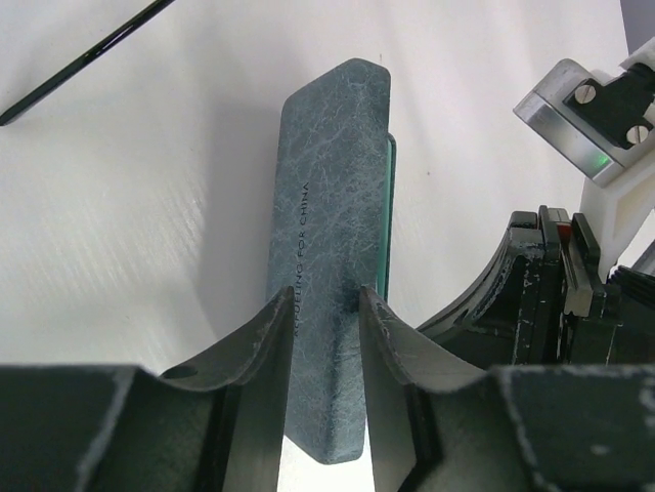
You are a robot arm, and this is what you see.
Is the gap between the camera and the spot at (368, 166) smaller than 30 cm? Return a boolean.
true
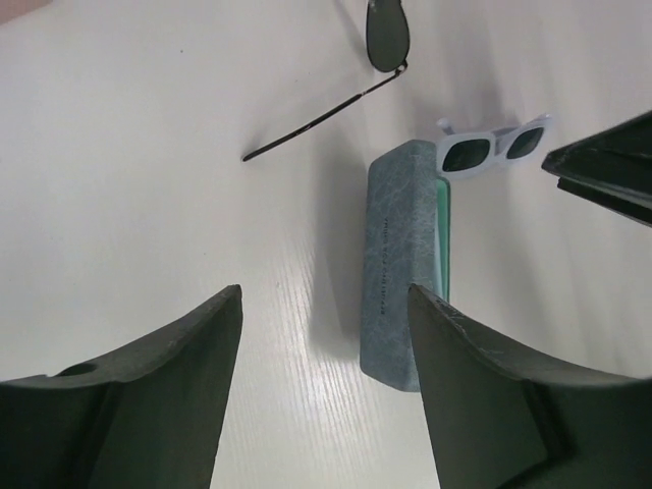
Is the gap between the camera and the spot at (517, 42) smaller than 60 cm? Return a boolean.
true
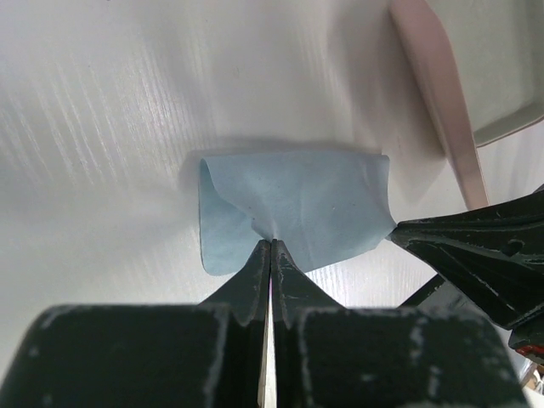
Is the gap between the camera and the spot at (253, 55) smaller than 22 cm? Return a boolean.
true
